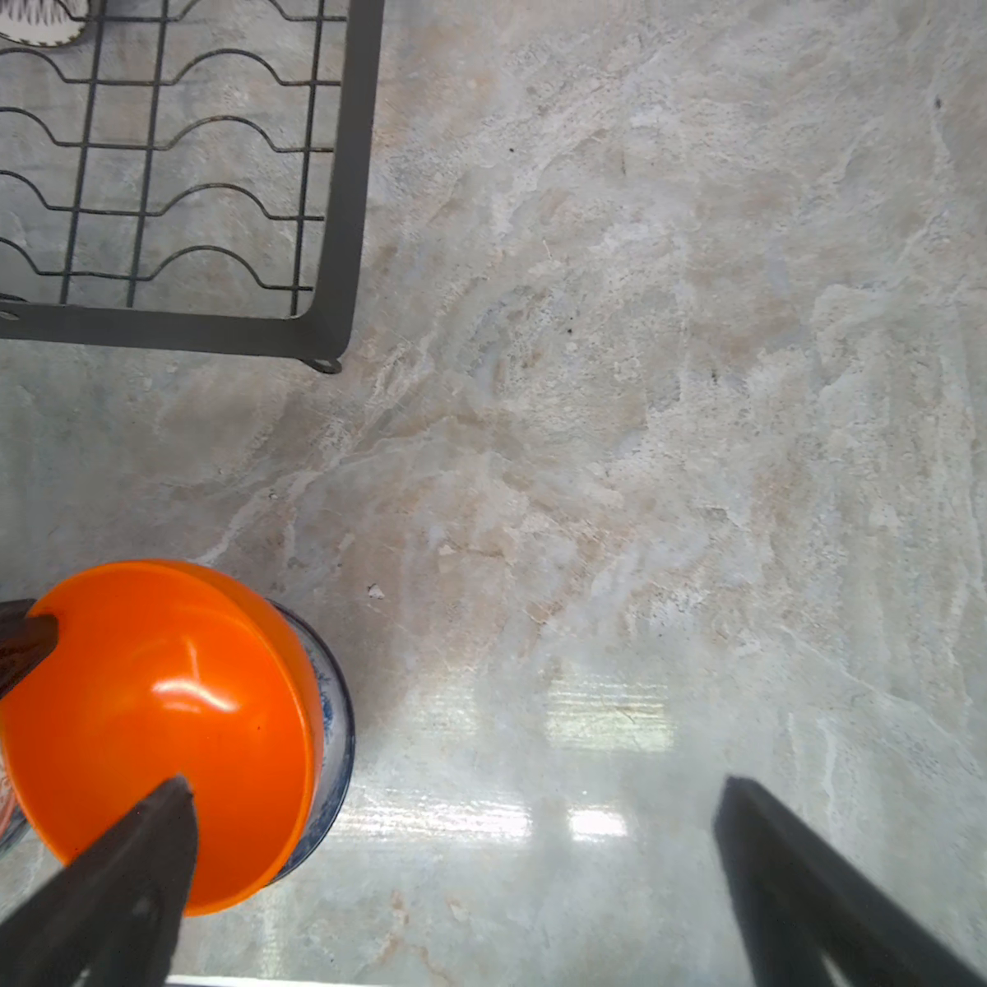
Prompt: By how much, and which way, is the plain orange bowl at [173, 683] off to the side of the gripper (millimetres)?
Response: 103 mm left.

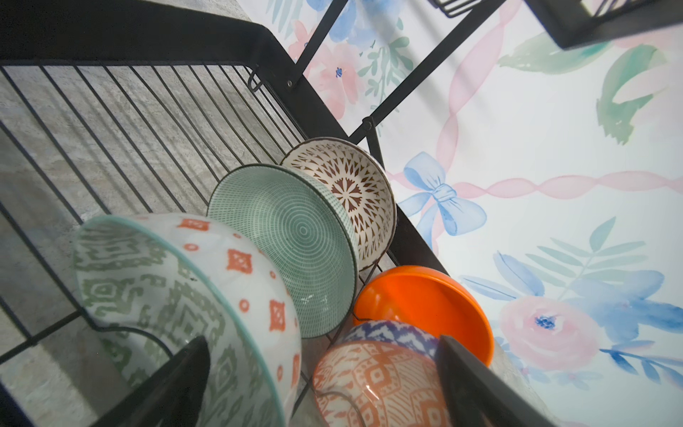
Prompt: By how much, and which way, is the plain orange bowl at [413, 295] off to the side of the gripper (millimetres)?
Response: 87 mm right.

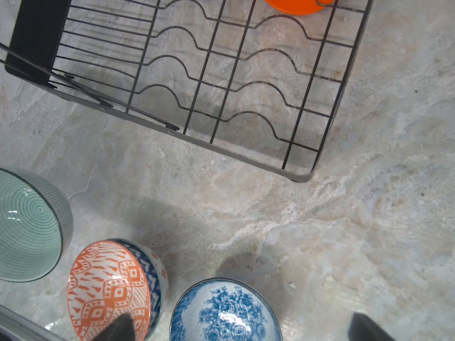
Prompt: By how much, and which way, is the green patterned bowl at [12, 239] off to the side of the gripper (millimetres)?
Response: 246 mm left.

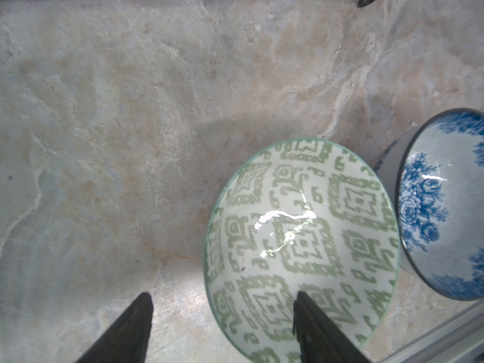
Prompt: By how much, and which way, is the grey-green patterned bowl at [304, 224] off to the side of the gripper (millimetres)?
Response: 64 mm right.

